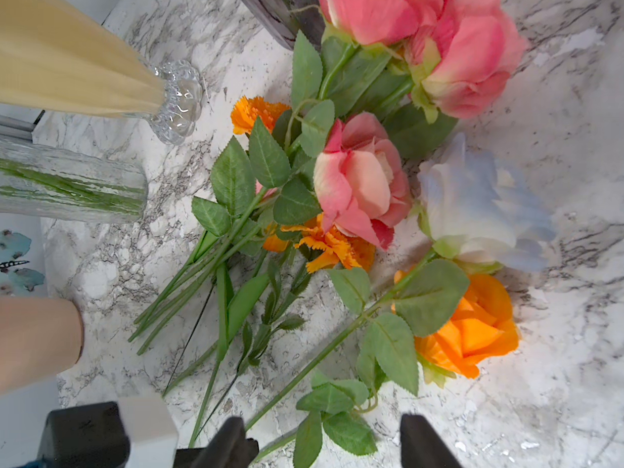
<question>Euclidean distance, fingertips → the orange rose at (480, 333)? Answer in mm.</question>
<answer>122 mm.</answer>
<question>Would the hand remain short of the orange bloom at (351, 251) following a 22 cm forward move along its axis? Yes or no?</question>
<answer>No.</answer>
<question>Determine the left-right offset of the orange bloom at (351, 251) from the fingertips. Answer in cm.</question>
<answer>2.2 cm to the right.</answer>
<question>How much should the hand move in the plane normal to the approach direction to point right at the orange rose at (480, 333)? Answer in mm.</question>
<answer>86 mm to the right, 31 mm down.</answer>
